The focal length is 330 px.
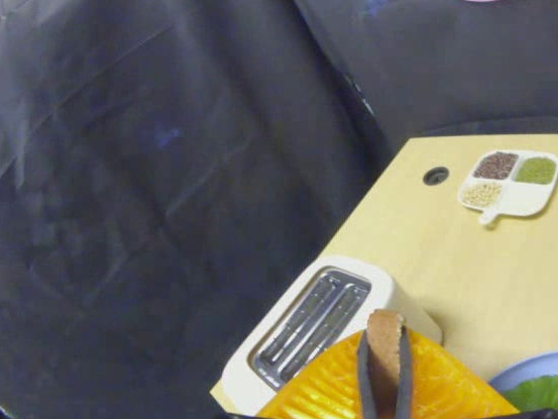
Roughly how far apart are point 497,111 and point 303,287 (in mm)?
608

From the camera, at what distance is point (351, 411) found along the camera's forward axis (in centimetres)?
7.5

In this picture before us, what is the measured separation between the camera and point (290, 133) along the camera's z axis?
0.809 meters

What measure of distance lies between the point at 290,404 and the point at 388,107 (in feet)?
2.709

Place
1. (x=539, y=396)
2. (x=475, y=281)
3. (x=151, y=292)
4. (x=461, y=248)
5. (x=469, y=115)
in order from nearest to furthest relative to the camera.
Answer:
(x=539, y=396)
(x=475, y=281)
(x=461, y=248)
(x=469, y=115)
(x=151, y=292)

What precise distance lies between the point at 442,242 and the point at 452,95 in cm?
41.9

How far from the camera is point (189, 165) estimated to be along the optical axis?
2.423 feet

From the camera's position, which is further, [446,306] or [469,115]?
[469,115]

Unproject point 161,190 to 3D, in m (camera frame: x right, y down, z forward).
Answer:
(-0.271, -0.047, 0.722)

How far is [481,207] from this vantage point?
0.438m

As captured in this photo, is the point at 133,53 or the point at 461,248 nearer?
the point at 461,248

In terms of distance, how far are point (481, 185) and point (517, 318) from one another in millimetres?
276

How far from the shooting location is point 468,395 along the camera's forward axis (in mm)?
71

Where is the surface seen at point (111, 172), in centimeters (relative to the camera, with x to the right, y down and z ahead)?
(-38.5, -8.9, 66.9)

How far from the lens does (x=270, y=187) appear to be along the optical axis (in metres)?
0.820

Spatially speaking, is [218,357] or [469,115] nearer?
[469,115]

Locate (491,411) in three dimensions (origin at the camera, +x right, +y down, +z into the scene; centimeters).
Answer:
(5.1, 6.6, 6.0)

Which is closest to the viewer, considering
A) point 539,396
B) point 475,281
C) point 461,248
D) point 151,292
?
point 539,396

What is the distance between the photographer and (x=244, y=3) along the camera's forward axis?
0.681m

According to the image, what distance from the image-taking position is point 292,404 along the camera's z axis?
0.083m

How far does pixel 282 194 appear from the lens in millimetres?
834

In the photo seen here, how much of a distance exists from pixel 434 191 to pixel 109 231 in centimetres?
69.5

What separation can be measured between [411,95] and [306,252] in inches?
21.17
